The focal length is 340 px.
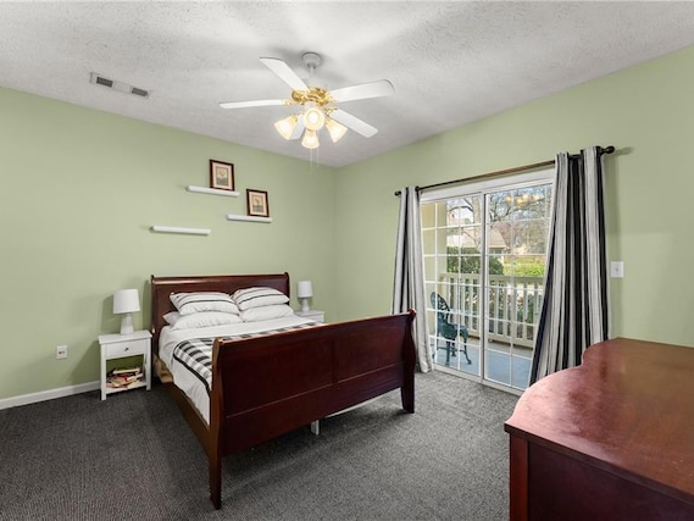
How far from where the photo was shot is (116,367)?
3.37m

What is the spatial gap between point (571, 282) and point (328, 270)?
127 inches

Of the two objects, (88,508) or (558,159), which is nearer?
(88,508)

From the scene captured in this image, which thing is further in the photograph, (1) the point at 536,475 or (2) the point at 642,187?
(2) the point at 642,187

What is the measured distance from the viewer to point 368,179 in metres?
4.70

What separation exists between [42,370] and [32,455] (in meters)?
1.16

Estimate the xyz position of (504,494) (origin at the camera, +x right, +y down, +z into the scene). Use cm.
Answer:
(86, 128, 185)

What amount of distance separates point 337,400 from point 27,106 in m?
3.66

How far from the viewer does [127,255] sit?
3490 millimetres

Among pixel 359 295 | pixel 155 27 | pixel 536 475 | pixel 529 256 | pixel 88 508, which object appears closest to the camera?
pixel 536 475

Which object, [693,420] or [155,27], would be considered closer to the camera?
[693,420]

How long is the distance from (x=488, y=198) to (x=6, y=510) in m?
4.06

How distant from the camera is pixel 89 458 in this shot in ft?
7.17

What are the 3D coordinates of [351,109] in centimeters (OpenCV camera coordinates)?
(5, -143, 322)

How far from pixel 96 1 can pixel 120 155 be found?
180cm

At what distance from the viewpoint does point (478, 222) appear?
3529 millimetres

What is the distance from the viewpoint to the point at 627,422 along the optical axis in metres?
0.89

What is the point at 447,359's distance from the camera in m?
3.89

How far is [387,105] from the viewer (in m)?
3.17

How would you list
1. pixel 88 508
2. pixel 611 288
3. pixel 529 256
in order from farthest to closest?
pixel 529 256 > pixel 611 288 > pixel 88 508

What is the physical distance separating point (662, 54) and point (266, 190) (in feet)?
12.9

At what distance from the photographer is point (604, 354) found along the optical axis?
1571 mm

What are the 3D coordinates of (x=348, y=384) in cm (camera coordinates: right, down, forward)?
(1, 90, 246)
